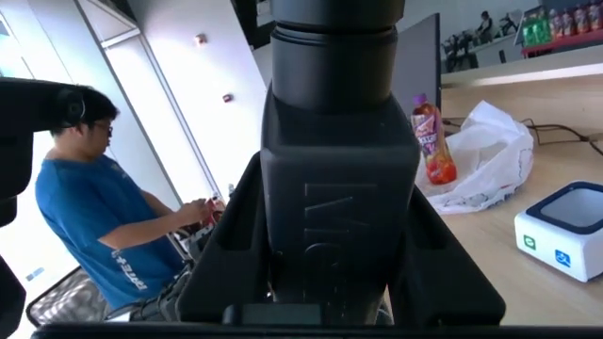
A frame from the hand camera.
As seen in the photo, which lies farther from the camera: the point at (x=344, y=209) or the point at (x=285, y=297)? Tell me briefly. The point at (x=285, y=297) is farther.
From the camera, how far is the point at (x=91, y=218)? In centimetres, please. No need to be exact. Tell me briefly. Approximately 97 cm.
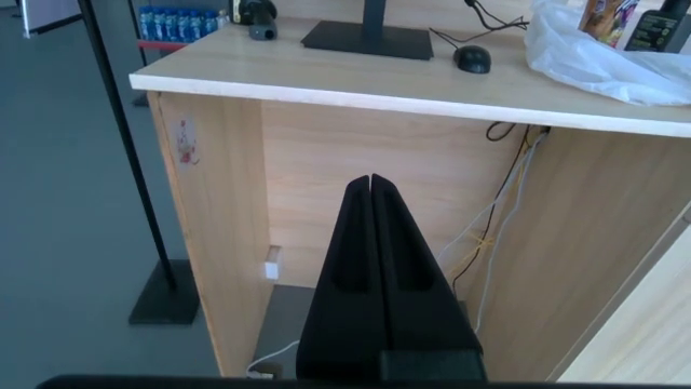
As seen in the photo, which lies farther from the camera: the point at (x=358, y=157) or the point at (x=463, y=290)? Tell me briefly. The point at (x=463, y=290) is farther.
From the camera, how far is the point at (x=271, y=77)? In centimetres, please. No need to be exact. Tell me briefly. Approximately 44 cm.
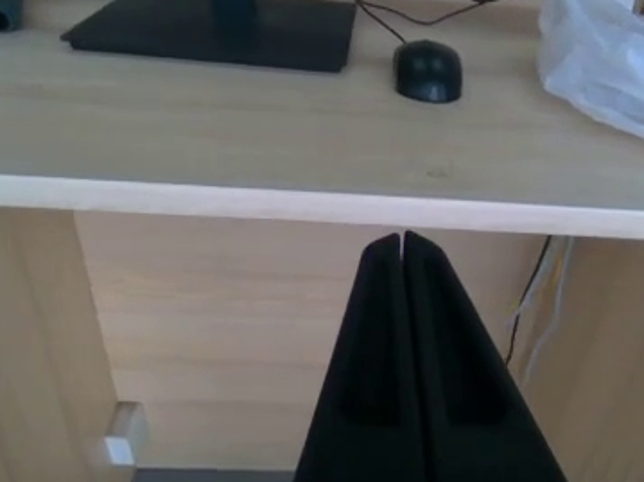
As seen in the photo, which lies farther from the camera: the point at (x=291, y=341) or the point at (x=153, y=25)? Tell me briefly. The point at (x=291, y=341) is farther.
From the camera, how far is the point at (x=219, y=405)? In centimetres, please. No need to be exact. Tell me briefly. Approximately 106 cm.
